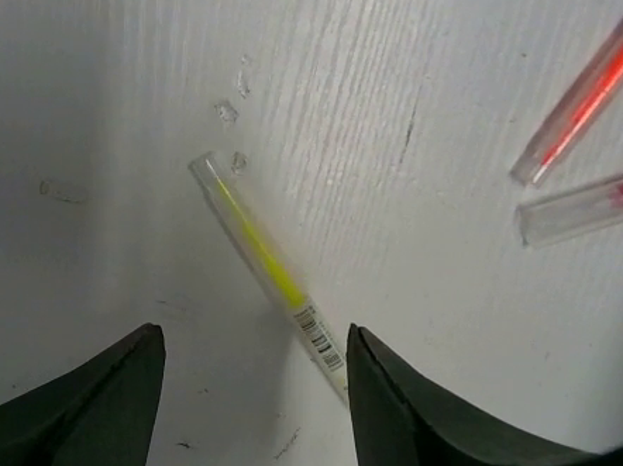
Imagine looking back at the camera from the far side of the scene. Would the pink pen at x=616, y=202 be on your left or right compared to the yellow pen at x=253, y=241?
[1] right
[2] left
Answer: 2
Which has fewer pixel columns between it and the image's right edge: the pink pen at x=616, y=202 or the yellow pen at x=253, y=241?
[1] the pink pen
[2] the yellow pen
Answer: 1
